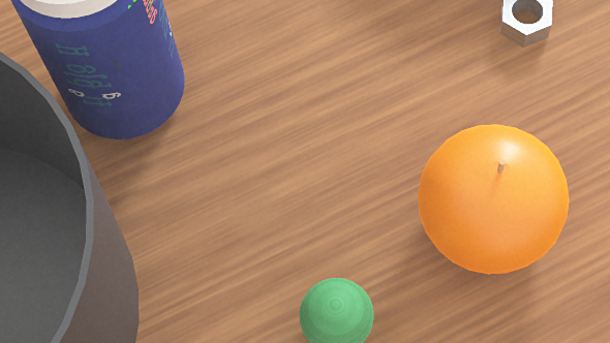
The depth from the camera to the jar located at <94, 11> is 19.2in.
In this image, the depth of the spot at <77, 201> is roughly 22.8in.
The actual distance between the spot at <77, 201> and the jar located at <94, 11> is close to 5.0in.
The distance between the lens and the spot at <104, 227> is 18.9in.
